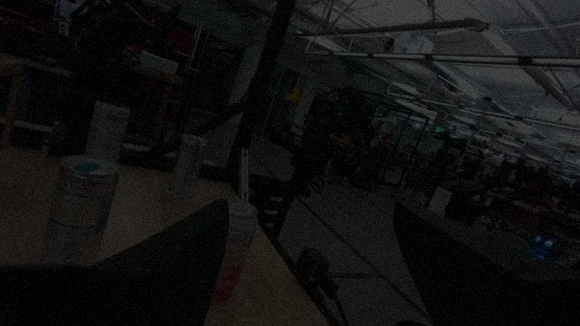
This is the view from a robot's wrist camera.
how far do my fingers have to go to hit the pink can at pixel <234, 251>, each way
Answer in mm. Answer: 80 mm to the left, 160 mm down, 198 mm forward
